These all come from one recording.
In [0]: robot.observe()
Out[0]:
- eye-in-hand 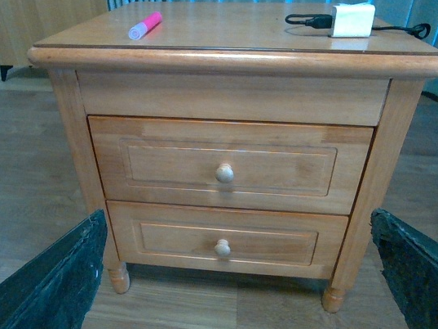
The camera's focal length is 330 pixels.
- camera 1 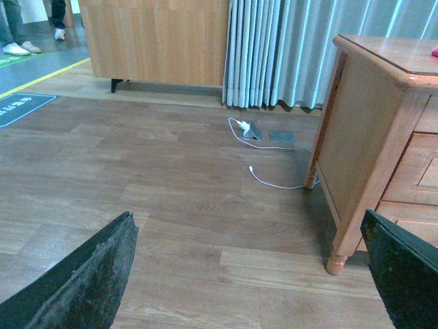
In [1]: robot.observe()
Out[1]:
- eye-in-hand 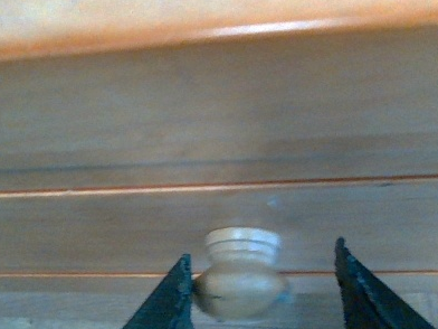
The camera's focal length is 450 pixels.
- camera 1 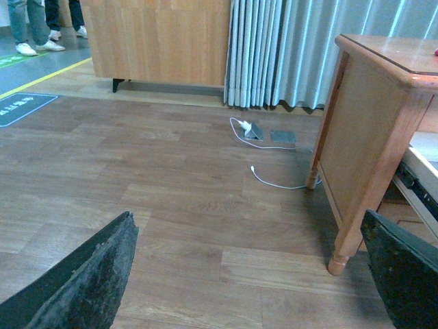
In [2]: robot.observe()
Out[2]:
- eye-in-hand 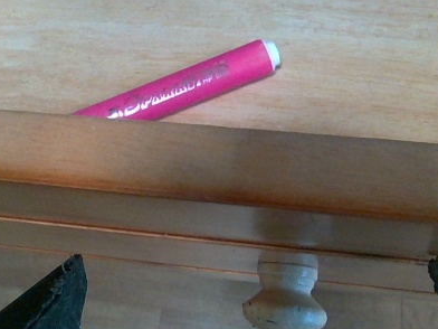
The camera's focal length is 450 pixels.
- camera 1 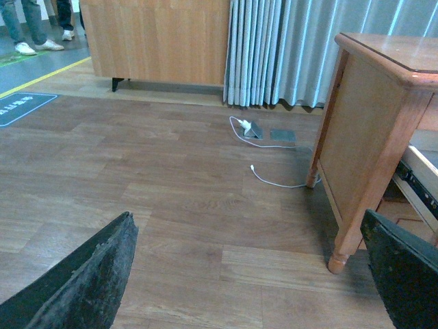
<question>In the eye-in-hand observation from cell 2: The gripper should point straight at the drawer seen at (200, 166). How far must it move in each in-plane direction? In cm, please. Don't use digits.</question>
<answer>left: one centimetre, then up: three centimetres</answer>
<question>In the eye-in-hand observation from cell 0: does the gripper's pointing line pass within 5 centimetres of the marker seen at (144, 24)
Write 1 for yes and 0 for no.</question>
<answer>0</answer>
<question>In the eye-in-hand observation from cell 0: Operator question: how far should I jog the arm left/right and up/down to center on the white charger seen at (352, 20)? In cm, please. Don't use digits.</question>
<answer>right: seventeen centimetres, then up: zero centimetres</answer>
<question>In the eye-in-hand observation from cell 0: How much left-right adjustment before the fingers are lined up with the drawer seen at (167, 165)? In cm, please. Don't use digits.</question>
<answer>left: seven centimetres</answer>
